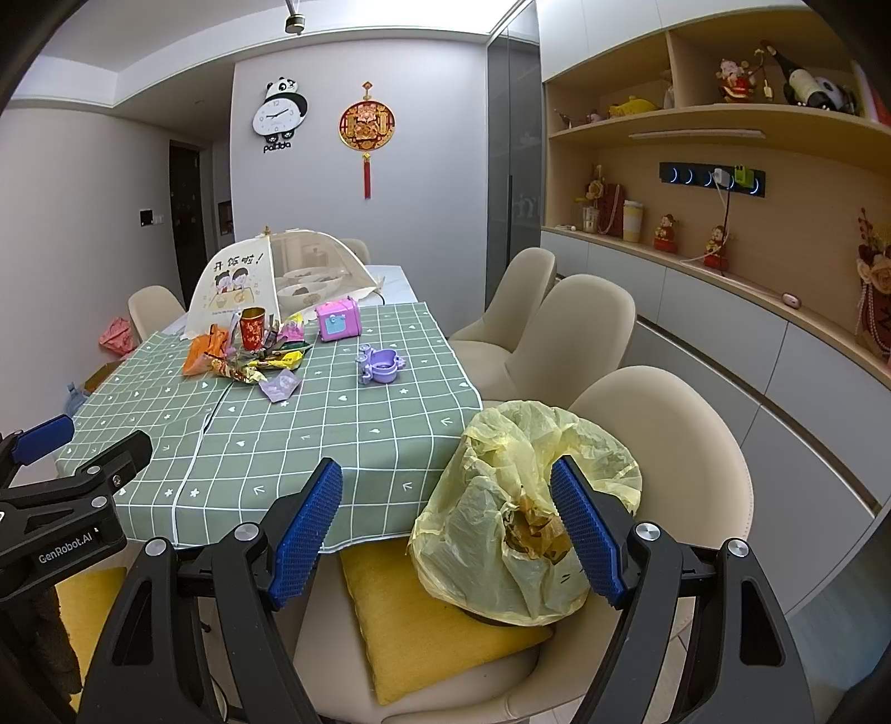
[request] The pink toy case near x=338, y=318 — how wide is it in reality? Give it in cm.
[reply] 8.9 cm.
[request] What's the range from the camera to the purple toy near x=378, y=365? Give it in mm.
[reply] 590 mm.
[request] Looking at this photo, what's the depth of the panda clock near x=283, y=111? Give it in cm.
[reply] 158.1 cm.
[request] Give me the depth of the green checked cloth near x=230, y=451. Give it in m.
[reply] 0.404 m.
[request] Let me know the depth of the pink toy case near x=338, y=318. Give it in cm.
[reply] 70.8 cm.
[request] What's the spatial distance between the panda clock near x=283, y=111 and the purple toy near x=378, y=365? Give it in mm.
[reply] 2202 mm.
